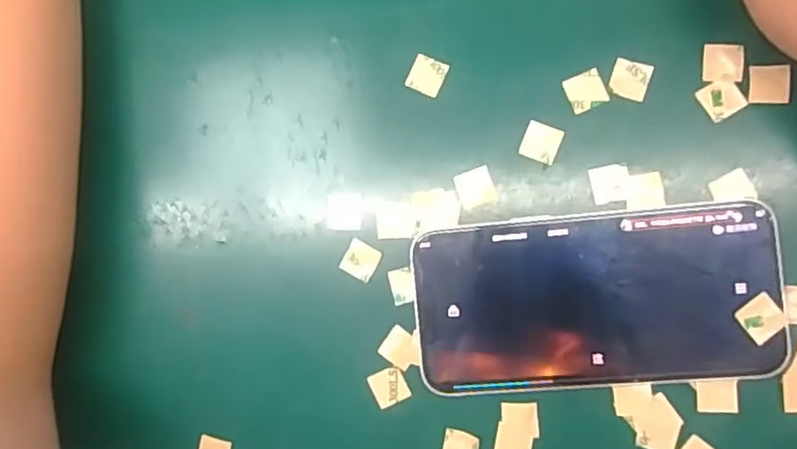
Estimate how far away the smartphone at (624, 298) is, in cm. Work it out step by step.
Edges: (416, 320), (784, 284)
True size across the line of sight ≈ 15.3 cm
Size in the image = √((784 − 416)² + (320 − 284)²) = 370 px
Focal length ≈ 630 px
Distance from the camera = focal length × true size ÷ size in the image = 630 × 15.3 ÷ 370 = 26.1 cm
